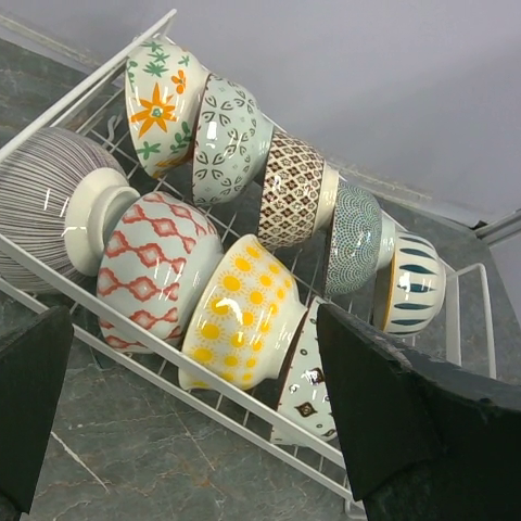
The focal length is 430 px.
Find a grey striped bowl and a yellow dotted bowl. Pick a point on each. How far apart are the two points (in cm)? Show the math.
Grey striped bowl: pixel (32, 187), depth ≈ 23.3 cm
Yellow dotted bowl: pixel (249, 314), depth ≈ 25.5 cm
Difference across the image ≈ 14.2 cm
Depth difference = 25.5 − 23.3 = 2.2 cm
Distance = √(difference across the image² + depth difference²) = √(14.2² + 2.2²) = 14.4 cm
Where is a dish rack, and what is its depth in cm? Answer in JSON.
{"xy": [99, 122], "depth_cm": 44.6}
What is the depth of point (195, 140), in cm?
32.8
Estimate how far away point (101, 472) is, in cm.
30.3
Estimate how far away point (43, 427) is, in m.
0.121
